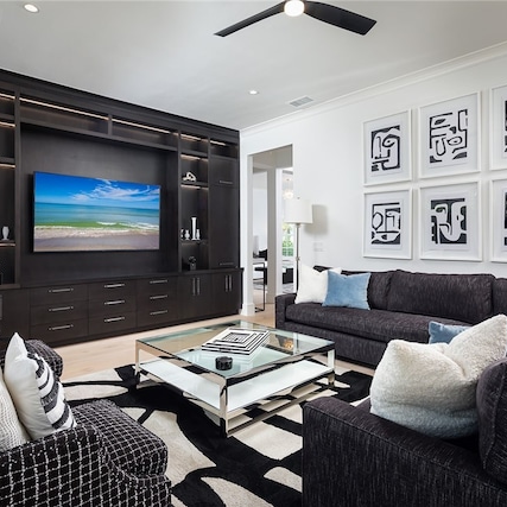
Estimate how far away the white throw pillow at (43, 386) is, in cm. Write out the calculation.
Endpoints: (14, 333), (54, 433)
Actual size ≈ 32.1 cm
Size in pixels = sqrt((54 - 14)^2 + (433 - 333)^2) = 108 px
Focal length ≈ 400 px
Distance = focal length * actual size / size in pixels = 400 * 32.1 / 108 = 118.9 cm
